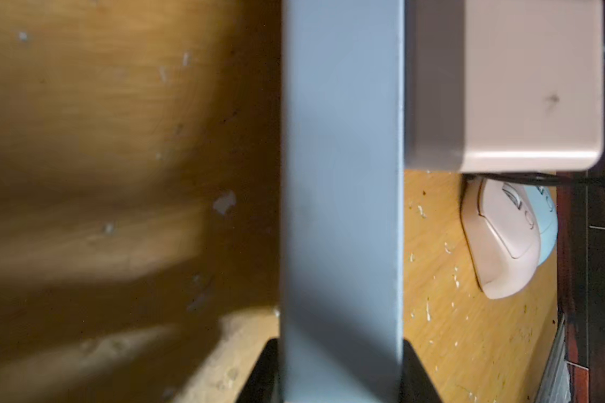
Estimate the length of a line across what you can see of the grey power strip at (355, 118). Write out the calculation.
True span ≈ 2.7 cm
Opposite edges: (282, 118), (402, 118)
Span in the image = 402 - 282 = 120 px
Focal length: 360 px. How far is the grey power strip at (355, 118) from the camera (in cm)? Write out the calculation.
Distance from the camera = focal length × true span / span in the image = 360 × 2.7 / 120 = 8.1 cm
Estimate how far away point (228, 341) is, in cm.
10.1
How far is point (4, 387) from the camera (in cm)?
6.5
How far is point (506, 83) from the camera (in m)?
0.083
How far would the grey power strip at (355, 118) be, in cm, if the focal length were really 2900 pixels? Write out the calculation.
Distance from the camera = focal length × true span / span in the image = 2900 × 2.7 / 120 = 65.3 cm
